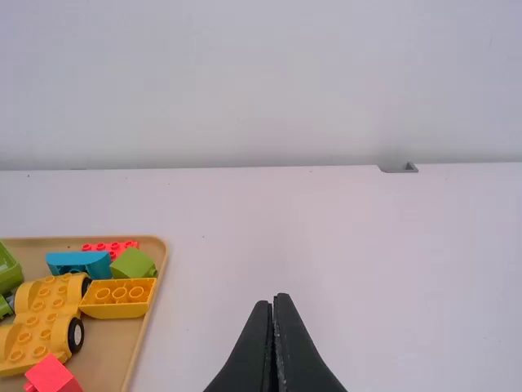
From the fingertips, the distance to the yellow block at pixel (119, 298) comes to 25.1 centimetres.
